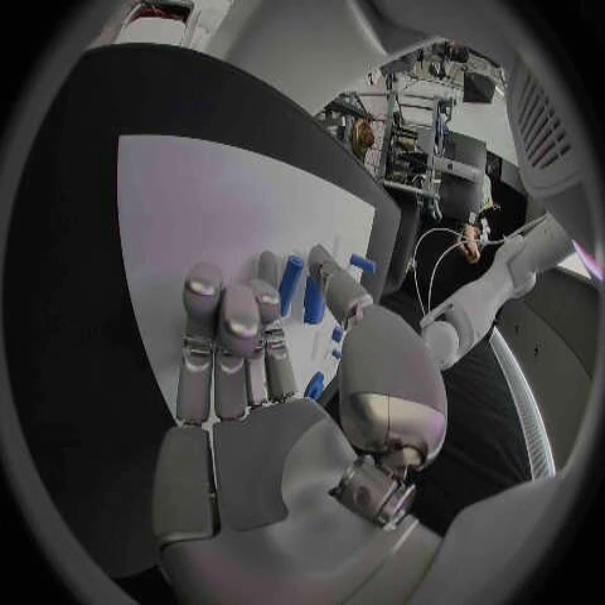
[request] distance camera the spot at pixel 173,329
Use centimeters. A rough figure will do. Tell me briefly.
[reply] The spot at pixel 173,329 has a depth from the camera of 10 cm.
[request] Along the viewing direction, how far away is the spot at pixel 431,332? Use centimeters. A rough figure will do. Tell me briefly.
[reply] Along the camera's viewing axis, the spot at pixel 431,332 is 30 cm out.
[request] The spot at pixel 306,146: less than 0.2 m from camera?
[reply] yes
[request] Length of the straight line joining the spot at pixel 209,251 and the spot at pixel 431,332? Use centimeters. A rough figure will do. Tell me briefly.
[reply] distance from the spot at pixel 209,251 to the spot at pixel 431,332 is roughly 41 cm
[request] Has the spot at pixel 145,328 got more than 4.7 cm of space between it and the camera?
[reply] yes
